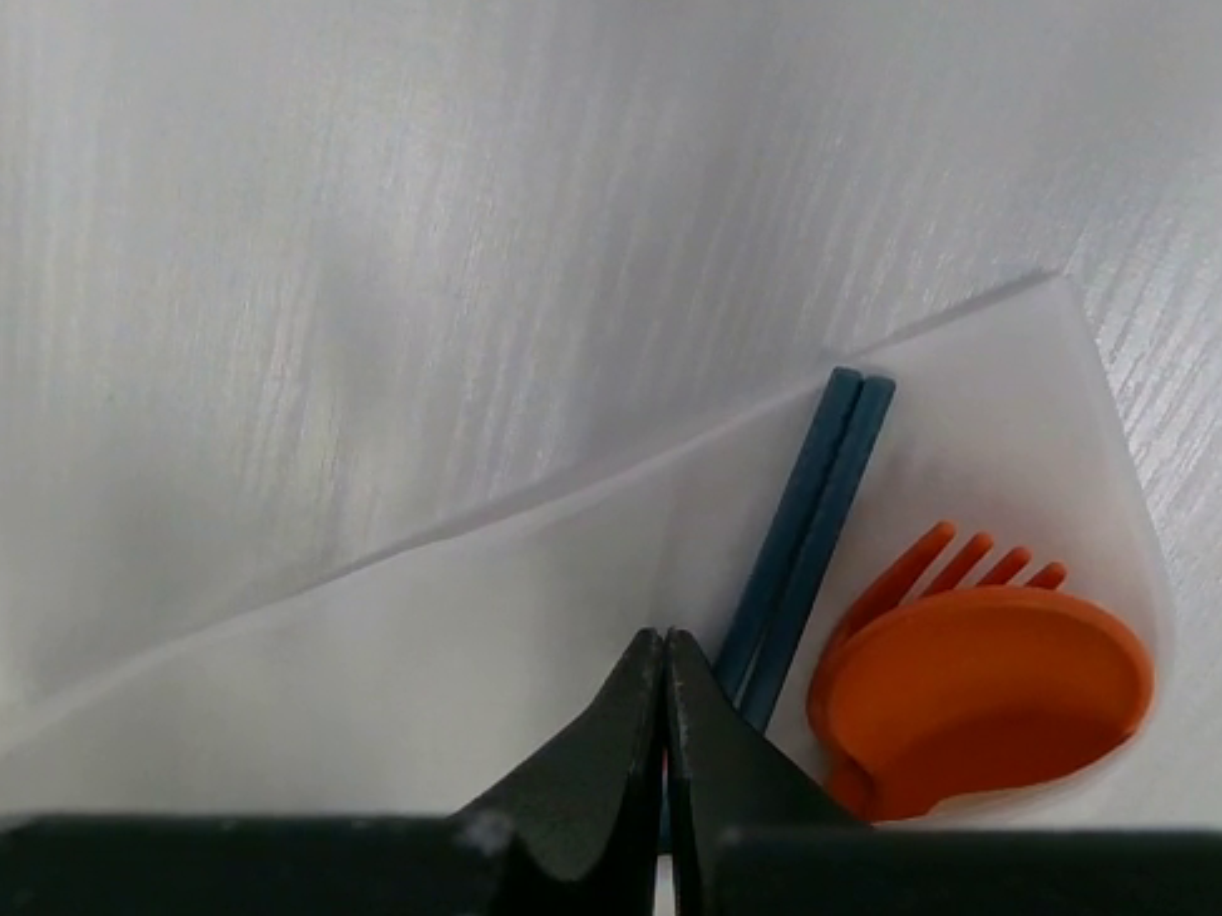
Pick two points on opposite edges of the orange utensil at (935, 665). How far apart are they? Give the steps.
True size ≈ 3.5 cm
Edges: (863, 594), (1050, 780)
Size in the image = √((1050 - 863)² + (780 - 594)²) = 264 px
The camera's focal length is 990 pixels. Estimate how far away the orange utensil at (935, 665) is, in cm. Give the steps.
Depth = focal length × true size / size in the image = 990 × 3.5 / 264 = 13.1 cm
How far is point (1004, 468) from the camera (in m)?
0.132
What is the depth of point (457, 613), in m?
0.154
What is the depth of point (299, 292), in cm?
13.7
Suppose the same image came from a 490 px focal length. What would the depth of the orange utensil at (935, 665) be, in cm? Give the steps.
Depth = focal length × true size / size in the image = 490 × 3.5 / 264 = 6.5 cm
